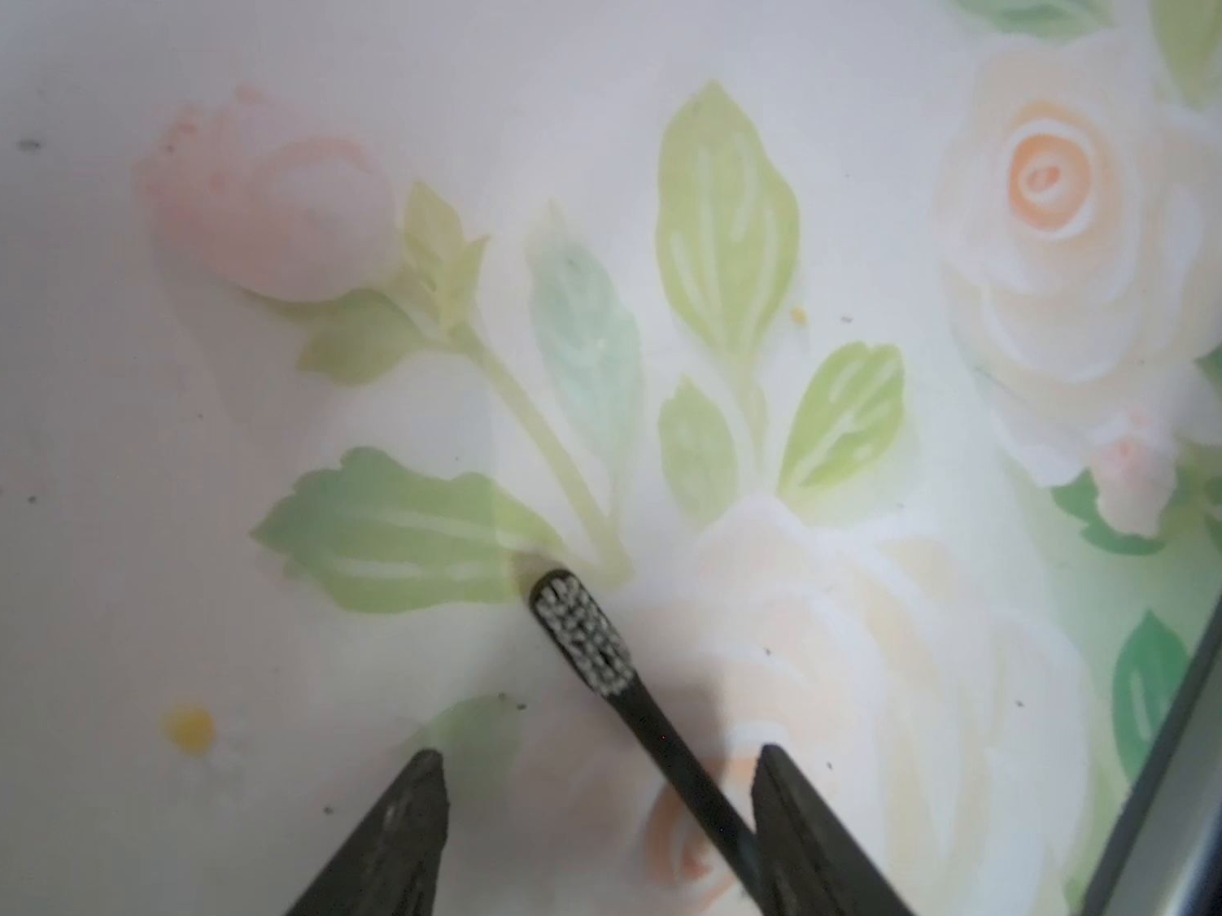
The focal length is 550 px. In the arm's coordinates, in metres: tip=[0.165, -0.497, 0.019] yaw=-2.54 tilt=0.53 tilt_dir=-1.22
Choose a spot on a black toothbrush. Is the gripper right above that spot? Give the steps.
Black toothbrush: pixel (563, 604)
Spot straight below the gripper: (598, 759)
Gap right in the image ≈ -0.007 m
Gap up in the image ≈ 0.028 m
Image right, in the arm's axes = (cos(yaw), sin(yaw)) = (cos(-2.54), sin(-2.54)) = (-0.824, -0.566)
Image up, in the arm's axes = (-sin(yaw), cos(yaw)) = (0.566, -0.824)
Move = gap right * image right + gap up * image up = -0.007 * (-0.824, -0.566) + 0.028 * (0.566, -0.824) = (0.022, -0.019) m
Target = tip + move = (0.165, -0.497) + (0.022, -0.019) = (0.187, -0.516) m
Distance to move = sqrt(0.022^2 + (-0.019)^2) = 0.029 m
Lined up (within 0.02 m)? 0.029 >= 0.02, so no
